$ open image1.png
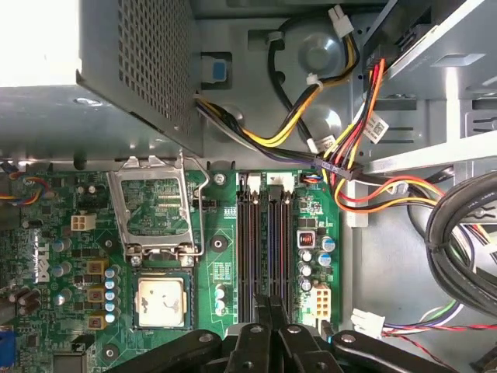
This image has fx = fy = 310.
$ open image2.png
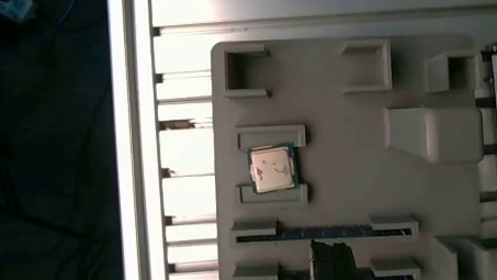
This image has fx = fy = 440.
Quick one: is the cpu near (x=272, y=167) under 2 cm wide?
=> no
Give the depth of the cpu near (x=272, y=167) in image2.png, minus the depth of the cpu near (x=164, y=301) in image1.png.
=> 14.5 cm
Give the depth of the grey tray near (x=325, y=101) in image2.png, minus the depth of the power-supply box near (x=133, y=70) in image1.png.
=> 26.6 cm
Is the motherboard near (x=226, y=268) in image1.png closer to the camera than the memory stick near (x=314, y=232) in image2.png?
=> yes
